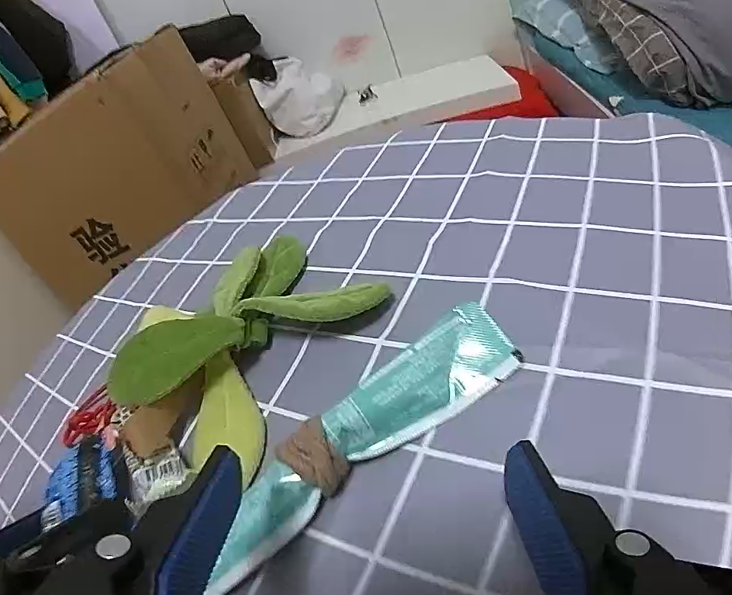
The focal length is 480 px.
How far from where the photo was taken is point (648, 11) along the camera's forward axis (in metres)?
0.644

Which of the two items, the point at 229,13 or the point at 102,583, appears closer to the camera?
the point at 102,583

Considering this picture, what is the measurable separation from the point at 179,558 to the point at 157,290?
9.23 inches

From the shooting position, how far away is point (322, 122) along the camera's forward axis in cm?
119.4

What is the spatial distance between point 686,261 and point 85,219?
922mm

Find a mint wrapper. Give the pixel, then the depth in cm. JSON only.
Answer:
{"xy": [417, 377], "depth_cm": 15.5}

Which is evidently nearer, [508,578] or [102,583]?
[102,583]

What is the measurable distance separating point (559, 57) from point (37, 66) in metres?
1.286

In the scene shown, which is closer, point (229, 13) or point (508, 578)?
point (508, 578)

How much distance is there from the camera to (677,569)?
59 millimetres

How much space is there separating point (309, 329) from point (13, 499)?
19.9 cm

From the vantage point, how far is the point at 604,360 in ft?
0.475

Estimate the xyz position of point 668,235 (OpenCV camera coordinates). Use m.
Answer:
(0.126, -0.028, 0.170)

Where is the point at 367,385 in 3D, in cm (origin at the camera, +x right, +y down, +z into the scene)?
(0.1, 2.9, 15.6)

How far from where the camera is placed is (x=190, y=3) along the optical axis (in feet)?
3.694

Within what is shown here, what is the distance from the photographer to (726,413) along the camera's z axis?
4.49 inches

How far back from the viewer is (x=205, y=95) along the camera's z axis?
928 mm

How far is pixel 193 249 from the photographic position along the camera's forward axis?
297mm
